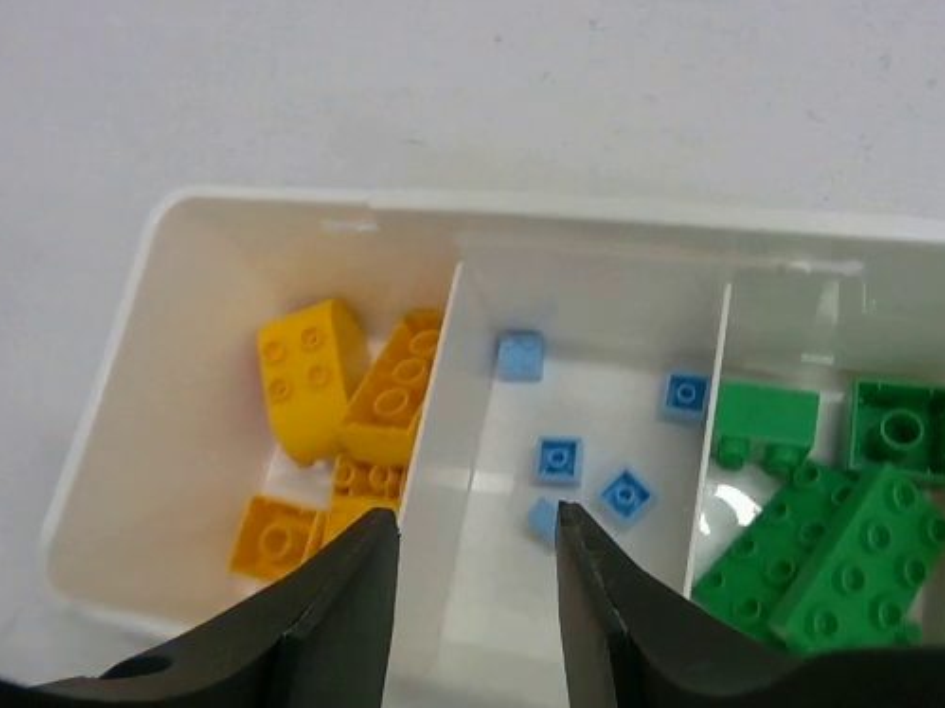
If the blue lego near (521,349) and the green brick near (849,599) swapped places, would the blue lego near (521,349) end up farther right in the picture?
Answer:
yes
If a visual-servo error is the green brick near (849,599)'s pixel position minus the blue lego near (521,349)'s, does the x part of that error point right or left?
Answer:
right
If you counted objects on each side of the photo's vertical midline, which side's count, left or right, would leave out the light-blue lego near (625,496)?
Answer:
left
